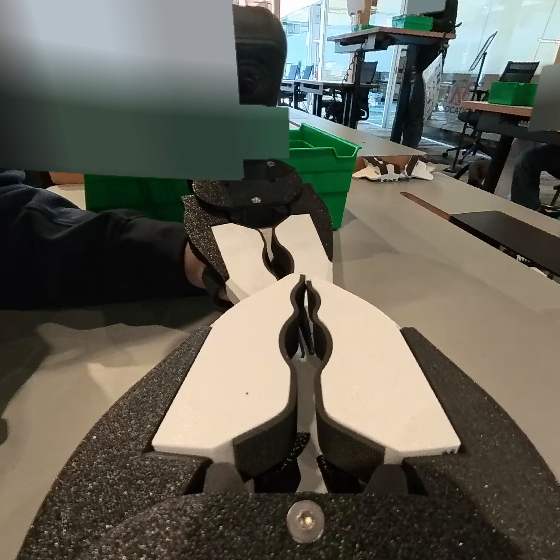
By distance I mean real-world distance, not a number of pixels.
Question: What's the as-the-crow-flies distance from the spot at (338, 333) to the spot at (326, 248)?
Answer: 107 millimeters.

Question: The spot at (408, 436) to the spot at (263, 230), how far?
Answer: 176 millimeters.

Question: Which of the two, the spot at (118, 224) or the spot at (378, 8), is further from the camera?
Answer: The spot at (378, 8).

